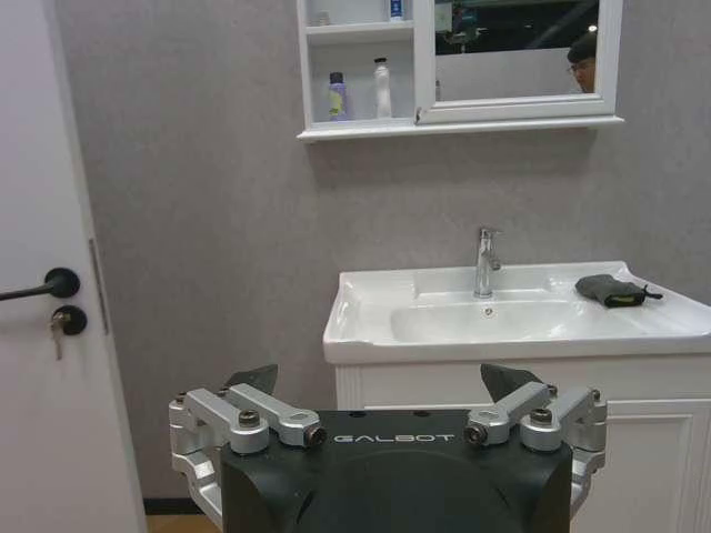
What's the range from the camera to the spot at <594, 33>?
100.8 cm
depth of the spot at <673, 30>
108.8 cm
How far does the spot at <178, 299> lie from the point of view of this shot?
127.8 cm
